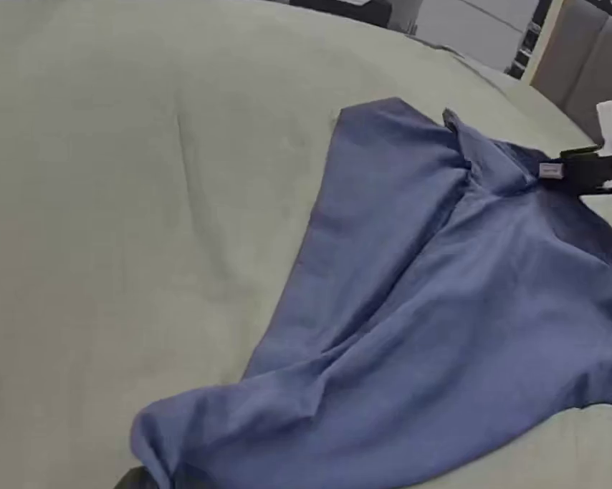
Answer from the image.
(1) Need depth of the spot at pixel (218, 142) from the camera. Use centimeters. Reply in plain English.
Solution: In this image, the depth of the spot at pixel (218, 142) is roughly 31.6cm.
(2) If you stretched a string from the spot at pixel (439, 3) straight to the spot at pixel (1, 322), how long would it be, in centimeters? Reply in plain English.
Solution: The straight-line distance between the spot at pixel (439, 3) and the spot at pixel (1, 322) is 343.1cm.
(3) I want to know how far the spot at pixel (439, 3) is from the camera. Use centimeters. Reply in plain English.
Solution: In camera coordinates, the spot at pixel (439, 3) has a depth of 275.6cm.
